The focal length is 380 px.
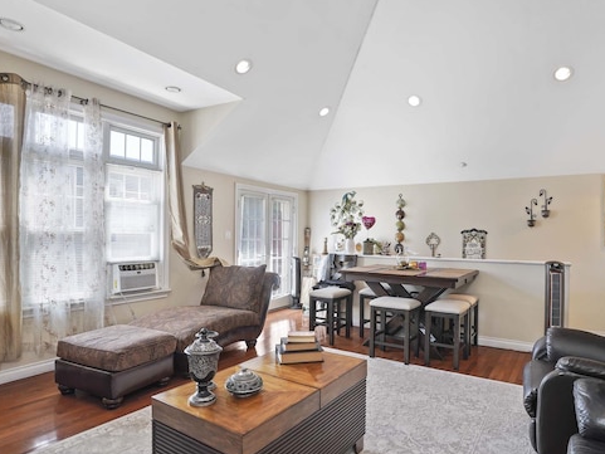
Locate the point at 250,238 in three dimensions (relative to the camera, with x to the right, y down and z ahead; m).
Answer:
(-0.79, 0.18, 5.97)

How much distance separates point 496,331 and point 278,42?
157 inches

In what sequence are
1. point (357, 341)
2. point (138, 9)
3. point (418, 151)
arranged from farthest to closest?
1. point (418, 151)
2. point (357, 341)
3. point (138, 9)

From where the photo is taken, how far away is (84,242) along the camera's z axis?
3.78 meters

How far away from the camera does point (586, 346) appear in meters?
2.45

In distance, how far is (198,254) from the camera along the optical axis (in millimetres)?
5003

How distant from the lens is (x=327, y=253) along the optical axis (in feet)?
20.6

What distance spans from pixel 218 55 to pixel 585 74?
3.72 m

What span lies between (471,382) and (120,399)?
2.86 metres

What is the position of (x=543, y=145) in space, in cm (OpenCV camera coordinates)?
(300, -101, 461)

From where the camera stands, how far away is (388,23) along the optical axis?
4.02m

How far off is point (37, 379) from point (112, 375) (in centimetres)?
115

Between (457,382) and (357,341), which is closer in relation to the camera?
(457,382)

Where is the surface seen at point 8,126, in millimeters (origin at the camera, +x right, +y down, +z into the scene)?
(-2439, -835, 3287)

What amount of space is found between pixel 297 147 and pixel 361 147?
97 cm

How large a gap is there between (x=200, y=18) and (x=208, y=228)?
2681 millimetres

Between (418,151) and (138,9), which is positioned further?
(418,151)

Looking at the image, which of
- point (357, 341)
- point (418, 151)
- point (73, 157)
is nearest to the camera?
point (73, 157)

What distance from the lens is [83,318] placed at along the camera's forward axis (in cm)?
379

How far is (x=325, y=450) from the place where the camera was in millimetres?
1959

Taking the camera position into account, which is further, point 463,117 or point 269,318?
point 269,318

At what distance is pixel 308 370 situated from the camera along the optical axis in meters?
2.15

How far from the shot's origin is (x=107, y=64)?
3563mm
